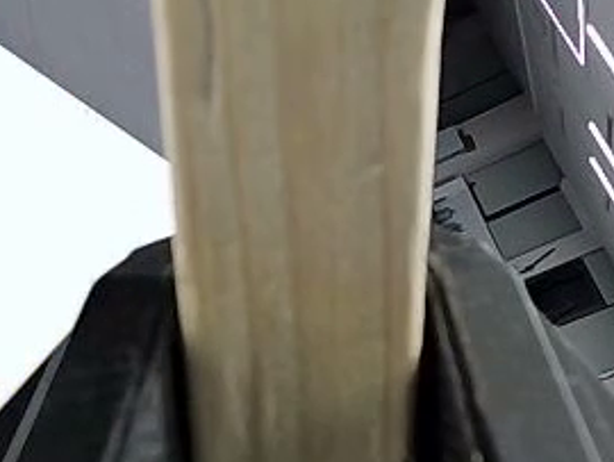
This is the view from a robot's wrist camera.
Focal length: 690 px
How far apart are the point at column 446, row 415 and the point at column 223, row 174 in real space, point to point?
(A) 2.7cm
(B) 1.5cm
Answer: A
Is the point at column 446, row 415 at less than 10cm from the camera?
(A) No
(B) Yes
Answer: B
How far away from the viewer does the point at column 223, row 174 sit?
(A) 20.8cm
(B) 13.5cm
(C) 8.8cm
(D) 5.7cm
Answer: D
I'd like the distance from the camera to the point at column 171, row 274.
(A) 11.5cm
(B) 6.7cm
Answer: B
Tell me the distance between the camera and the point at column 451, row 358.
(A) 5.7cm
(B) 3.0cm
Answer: A
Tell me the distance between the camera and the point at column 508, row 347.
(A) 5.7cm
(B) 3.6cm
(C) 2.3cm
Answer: A
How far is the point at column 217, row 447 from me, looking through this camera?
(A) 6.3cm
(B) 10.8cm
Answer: A
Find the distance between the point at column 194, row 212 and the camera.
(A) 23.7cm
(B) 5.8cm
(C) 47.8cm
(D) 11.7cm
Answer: B
